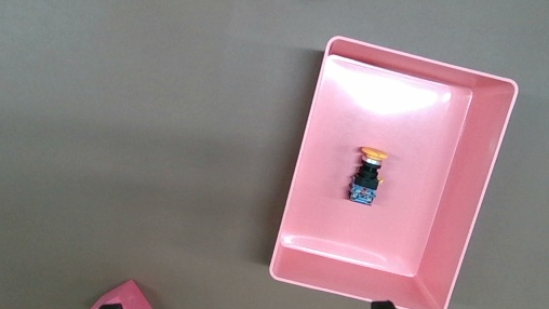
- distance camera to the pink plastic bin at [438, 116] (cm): 60.7
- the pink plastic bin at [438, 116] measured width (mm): 251
